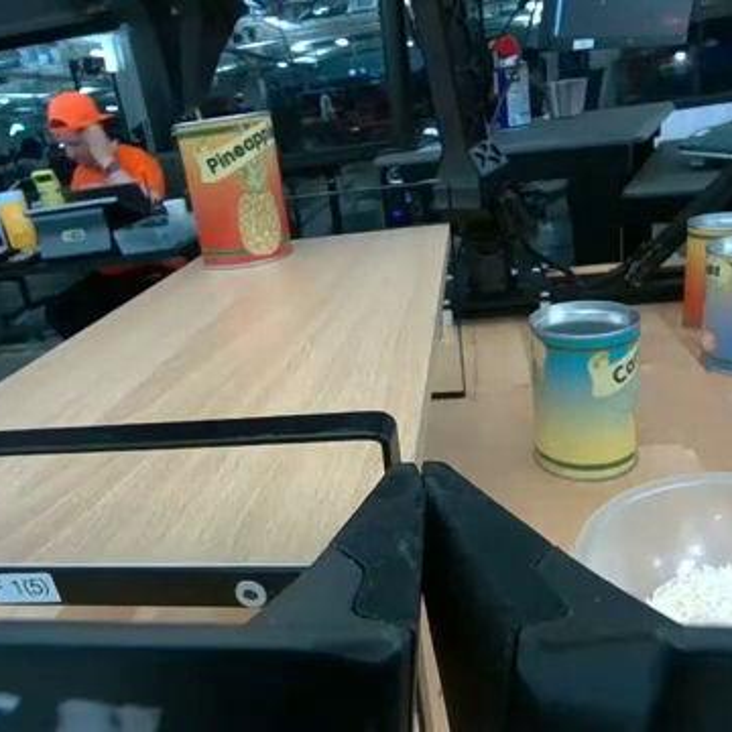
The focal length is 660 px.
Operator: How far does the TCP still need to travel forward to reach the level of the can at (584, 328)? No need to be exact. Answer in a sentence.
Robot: The forward distance from the fingertips along the gripper's pointing direction to the can at (584, 328) is 29 centimeters.
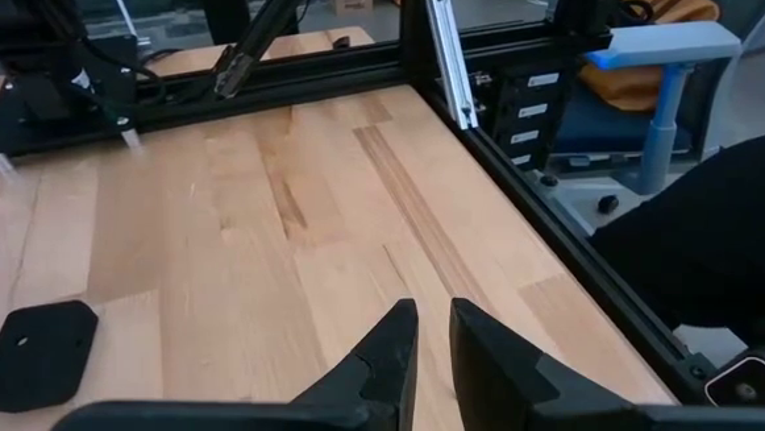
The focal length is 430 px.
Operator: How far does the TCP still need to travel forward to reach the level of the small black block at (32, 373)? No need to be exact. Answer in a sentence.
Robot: The forward distance from the fingertips along the gripper's pointing direction to the small black block at (32, 373) is 10 centimeters.
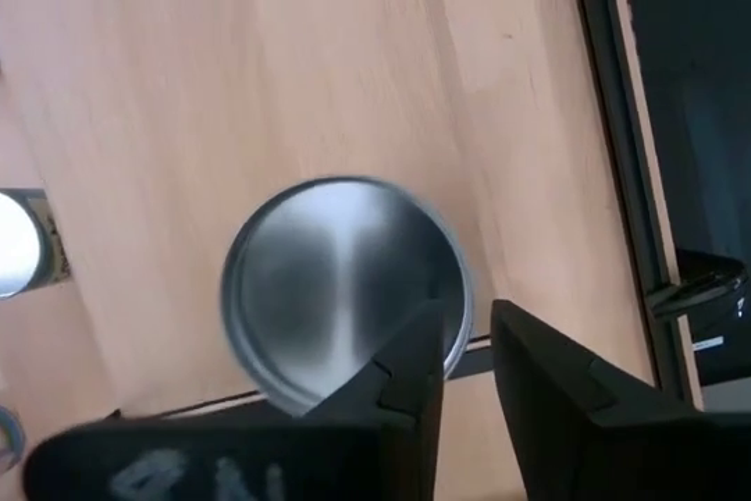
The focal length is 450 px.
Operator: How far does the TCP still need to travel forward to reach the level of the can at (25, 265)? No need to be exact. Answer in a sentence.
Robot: The forward distance from the fingertips along the gripper's pointing direction to the can at (25, 265) is 14 centimeters.
